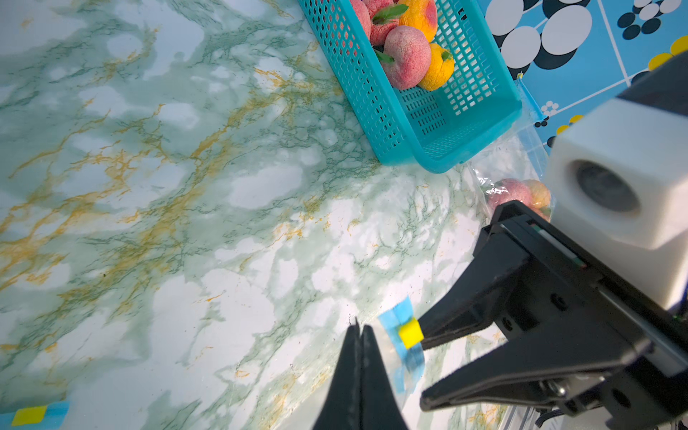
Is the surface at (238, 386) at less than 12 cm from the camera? No
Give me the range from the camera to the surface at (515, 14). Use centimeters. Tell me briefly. Approximately 52.2 cm.
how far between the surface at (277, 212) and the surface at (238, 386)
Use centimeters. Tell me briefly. Looks like 16.1 cm.
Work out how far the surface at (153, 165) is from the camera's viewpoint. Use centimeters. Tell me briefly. I'd estimate 23.0 cm.
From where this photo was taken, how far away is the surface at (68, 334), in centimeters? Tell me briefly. 18.4 cm.
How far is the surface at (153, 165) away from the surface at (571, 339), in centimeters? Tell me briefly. Roughly 32.3 cm in a straight line.
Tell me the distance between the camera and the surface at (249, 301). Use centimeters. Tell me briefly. It's 24.4 cm away.
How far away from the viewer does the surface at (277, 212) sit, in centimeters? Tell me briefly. Maybe 27.5 cm.
